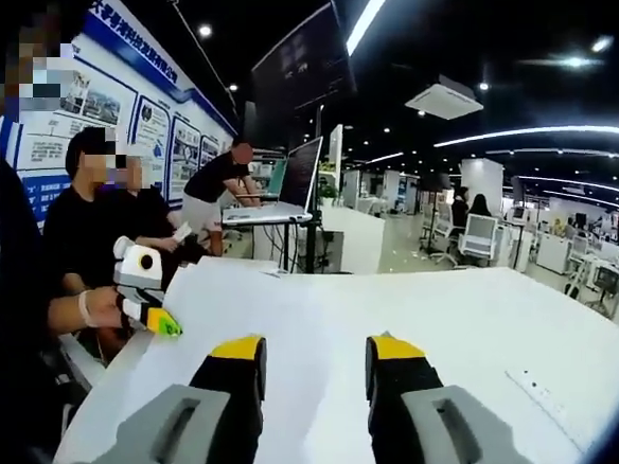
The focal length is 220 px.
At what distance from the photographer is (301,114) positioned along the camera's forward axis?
0.719 meters

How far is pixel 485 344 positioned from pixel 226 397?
417 millimetres

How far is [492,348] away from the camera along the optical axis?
0.246 meters

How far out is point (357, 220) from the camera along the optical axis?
2.144 metres

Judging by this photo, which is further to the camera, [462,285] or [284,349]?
[462,285]

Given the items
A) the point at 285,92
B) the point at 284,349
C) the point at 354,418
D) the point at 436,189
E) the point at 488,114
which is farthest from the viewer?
the point at 436,189

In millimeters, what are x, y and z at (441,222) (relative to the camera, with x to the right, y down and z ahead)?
(2150, -160, 3186)

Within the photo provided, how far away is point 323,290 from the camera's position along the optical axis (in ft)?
1.632

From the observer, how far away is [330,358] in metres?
0.275

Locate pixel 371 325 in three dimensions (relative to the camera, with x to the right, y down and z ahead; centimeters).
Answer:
(10.9, 16.6, 36.0)

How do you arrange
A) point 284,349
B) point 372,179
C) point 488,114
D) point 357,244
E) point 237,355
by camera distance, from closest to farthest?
point 237,355 < point 284,349 < point 357,244 < point 488,114 < point 372,179

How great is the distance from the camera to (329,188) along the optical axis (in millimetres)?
3244

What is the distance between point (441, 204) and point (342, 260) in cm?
232.9

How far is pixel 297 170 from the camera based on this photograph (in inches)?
31.37

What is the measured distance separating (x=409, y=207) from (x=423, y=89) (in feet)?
8.952

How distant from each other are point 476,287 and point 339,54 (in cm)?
77.8

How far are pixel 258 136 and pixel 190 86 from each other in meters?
2.057

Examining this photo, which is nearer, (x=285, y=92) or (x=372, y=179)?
(x=285, y=92)

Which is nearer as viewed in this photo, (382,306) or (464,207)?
(382,306)

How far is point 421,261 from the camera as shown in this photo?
3.291 m

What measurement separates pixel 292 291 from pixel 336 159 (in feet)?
10.522

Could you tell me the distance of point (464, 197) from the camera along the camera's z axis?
8.939 feet

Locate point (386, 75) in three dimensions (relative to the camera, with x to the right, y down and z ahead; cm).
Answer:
(106.5, -222.6, 244.8)
